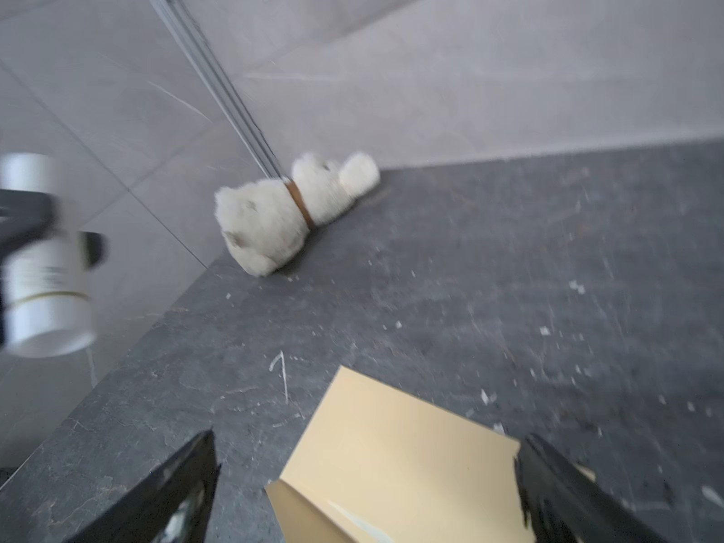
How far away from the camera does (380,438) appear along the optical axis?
26.0 centimetres

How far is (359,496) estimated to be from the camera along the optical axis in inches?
9.38

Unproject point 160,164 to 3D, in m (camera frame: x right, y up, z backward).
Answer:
(-0.414, 0.207, -0.635)

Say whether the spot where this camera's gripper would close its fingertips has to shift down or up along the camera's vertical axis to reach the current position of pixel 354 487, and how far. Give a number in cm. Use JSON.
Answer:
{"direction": "down", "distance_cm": 11.2}

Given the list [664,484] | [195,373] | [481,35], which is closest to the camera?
[664,484]

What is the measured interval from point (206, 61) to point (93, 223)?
1.258 feet

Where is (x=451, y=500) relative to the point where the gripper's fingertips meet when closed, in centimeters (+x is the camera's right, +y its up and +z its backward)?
(6.2, -10.0, -11.7)

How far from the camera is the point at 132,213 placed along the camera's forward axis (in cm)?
60.9

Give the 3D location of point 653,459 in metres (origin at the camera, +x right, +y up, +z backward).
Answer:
(0.179, -0.108, -0.182)

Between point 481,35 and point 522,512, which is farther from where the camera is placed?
point 481,35

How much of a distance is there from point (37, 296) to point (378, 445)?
9.24 inches

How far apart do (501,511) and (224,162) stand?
78.2 cm

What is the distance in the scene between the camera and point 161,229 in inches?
25.50

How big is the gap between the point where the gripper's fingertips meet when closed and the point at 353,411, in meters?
0.208

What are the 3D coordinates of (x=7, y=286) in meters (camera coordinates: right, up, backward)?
(-0.144, -0.005, -0.127)

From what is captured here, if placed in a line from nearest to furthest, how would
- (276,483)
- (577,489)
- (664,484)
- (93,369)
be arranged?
(577,489)
(664,484)
(276,483)
(93,369)

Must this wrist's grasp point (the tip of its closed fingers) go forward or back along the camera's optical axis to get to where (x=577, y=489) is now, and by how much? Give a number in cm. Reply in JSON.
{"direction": "back", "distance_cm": 2.1}

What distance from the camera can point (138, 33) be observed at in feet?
1.929

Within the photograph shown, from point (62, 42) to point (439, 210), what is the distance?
0.672 m

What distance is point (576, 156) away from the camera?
382mm

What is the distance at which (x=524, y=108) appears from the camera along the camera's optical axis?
0.414 meters

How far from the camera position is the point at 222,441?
0.332 meters

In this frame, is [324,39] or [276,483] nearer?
[276,483]

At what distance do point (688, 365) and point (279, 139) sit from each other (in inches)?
30.17

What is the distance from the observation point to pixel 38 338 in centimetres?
12.3

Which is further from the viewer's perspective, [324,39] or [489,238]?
[324,39]

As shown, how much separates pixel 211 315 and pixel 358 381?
0.320 metres
